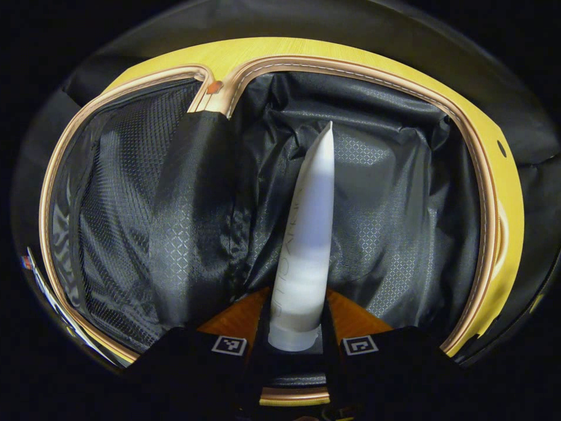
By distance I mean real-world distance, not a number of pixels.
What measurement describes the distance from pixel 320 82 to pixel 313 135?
0.057 m

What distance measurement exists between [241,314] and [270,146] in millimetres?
144

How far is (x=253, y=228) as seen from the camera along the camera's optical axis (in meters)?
0.136

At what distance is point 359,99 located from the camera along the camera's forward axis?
129 mm

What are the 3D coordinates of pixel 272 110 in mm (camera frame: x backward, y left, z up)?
(-150, 10, 105)

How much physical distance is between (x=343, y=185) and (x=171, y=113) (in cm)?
15.5

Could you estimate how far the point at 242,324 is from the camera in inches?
3.28

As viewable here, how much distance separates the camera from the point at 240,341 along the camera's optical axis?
6.3 cm

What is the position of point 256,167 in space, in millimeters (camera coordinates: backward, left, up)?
(-143, 19, 39)

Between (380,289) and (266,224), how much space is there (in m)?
0.119

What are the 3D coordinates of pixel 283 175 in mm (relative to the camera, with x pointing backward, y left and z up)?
(-146, -2, 32)

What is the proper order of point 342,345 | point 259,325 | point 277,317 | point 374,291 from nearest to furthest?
point 342,345 → point 259,325 → point 277,317 → point 374,291

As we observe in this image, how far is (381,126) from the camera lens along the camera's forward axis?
154 millimetres

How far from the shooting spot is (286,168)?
0.483 ft

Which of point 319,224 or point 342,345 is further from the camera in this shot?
point 319,224

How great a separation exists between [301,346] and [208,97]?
0.203 m

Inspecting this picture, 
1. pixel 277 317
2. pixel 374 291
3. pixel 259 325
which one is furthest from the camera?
pixel 374 291

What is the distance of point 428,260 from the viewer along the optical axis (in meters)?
0.137

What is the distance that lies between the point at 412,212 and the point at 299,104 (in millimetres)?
159

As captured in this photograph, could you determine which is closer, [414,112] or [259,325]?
[259,325]

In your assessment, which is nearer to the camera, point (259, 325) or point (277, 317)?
point (259, 325)

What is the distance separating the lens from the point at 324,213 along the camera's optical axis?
0.396 feet

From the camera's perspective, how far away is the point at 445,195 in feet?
0.436
